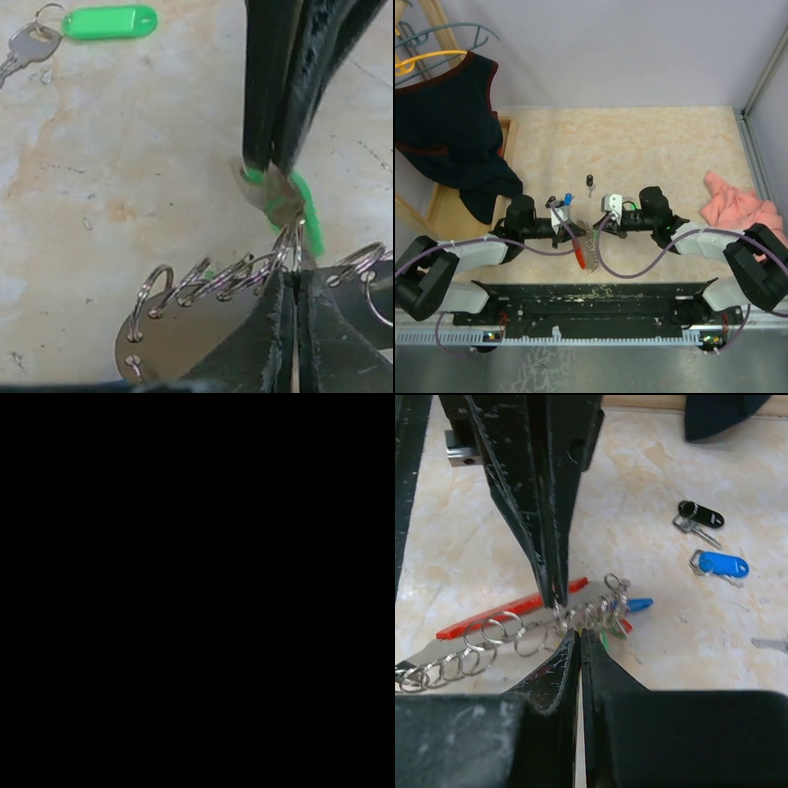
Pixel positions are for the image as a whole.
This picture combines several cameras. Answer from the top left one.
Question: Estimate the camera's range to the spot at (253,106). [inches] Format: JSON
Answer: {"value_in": 5.2}

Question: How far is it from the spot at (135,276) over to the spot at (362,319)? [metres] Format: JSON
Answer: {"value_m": 0.113}

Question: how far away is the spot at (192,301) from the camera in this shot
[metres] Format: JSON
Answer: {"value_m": 0.158}

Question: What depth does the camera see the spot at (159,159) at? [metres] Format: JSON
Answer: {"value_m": 0.270}

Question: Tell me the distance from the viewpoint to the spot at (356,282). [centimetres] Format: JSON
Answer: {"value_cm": 15.4}

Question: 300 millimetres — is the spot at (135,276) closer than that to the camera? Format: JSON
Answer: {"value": true}

